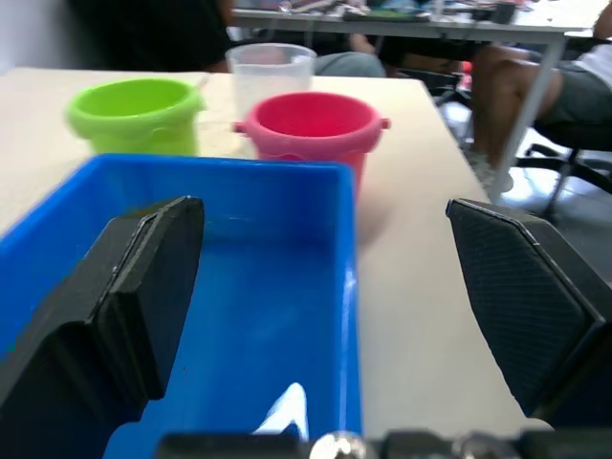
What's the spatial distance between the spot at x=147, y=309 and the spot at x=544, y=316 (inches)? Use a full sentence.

Measured in 3D, the distance from the spot at x=147, y=309 to the spot at x=544, y=316 is 2.6 inches.

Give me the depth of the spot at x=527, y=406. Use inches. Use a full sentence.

The image puts the spot at x=527, y=406 at a depth of 2.7 inches.

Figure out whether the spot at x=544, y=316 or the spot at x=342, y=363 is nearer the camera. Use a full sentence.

Out of the spot at x=342, y=363 and the spot at x=544, y=316, closest to the camera is the spot at x=544, y=316.

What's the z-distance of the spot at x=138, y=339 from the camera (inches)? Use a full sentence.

From the viewpoint of this photo, the spot at x=138, y=339 is 2.5 inches away.

